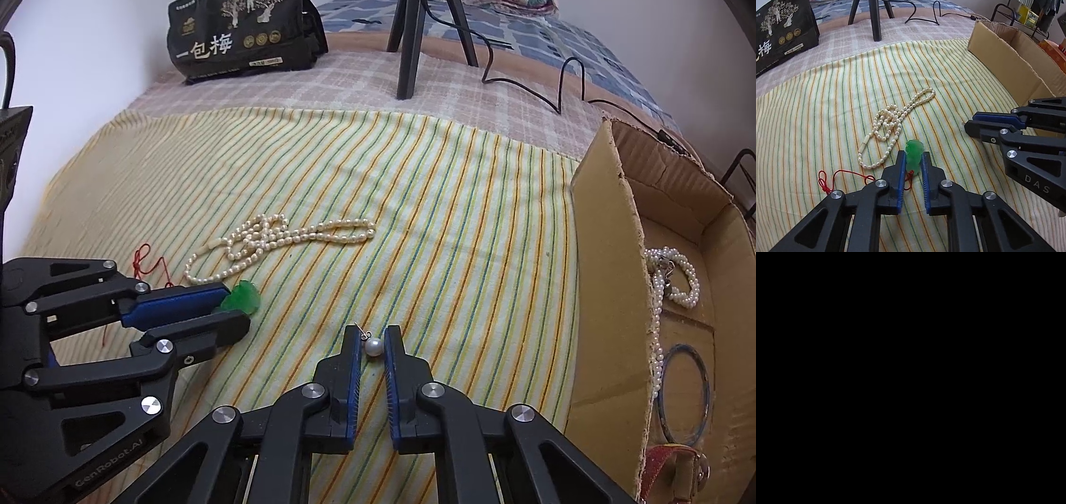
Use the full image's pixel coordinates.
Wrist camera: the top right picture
If you measured from the camera, how much farther would the surface at x=882, y=12 be than the surface at x=919, y=161?
0.201m
Of the two, the surface at x=903, y=178 and the green jade pendant at x=913, y=156, which one is farther back?
The green jade pendant at x=913, y=156
how far away is the surface at x=999, y=144 from the camera in this shot
0.100m
What's the camera's distance to the surface at x=858, y=26?
0.263m
Which lies at the greater depth: the surface at x=889, y=18 or the surface at x=893, y=231?
The surface at x=889, y=18
How far from the surface at x=882, y=12 is the green jade pendant at x=913, y=156?
0.416m
